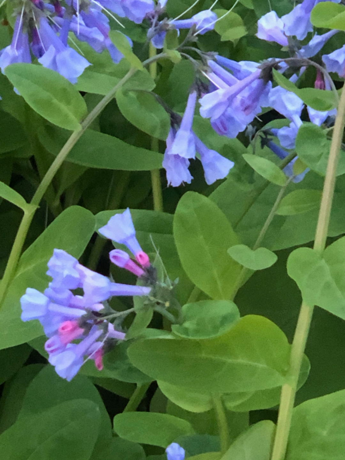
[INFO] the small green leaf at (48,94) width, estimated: 1.7 centimetres
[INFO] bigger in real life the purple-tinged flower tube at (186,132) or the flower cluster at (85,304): the flower cluster
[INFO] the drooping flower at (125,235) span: 2.2 centimetres
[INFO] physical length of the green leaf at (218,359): 5.4 centimetres
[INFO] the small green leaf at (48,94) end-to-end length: 3.4 centimetres
